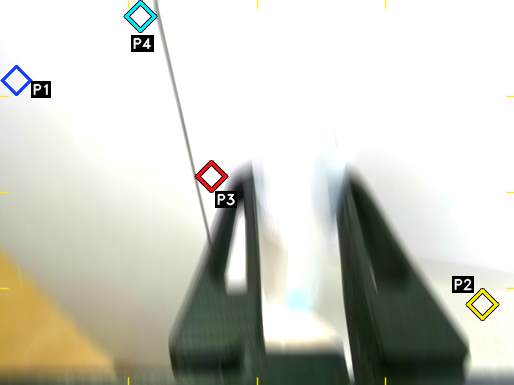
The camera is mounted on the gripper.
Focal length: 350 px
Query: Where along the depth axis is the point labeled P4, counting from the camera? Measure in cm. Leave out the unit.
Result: 26.0
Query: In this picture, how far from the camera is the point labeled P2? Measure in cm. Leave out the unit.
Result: 35.7
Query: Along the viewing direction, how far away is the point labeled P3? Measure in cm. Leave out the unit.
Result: 37.1
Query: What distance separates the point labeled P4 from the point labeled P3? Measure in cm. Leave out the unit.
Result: 16.5
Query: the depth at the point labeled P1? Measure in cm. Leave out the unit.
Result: 33.9
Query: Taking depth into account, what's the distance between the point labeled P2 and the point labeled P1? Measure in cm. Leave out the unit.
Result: 52.5
